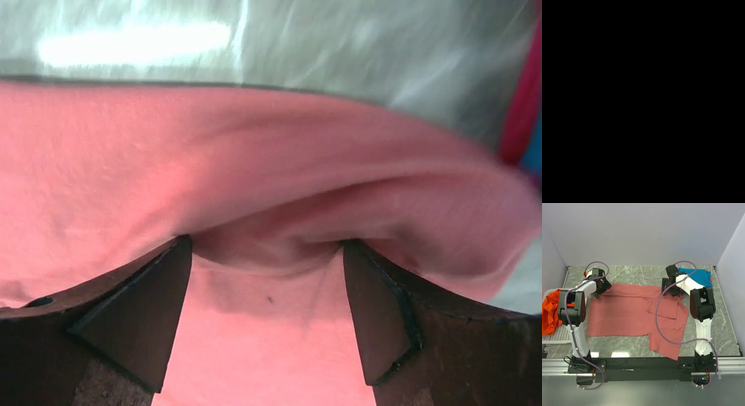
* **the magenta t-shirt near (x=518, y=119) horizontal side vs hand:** right
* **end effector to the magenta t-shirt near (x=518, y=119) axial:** 1.9 cm
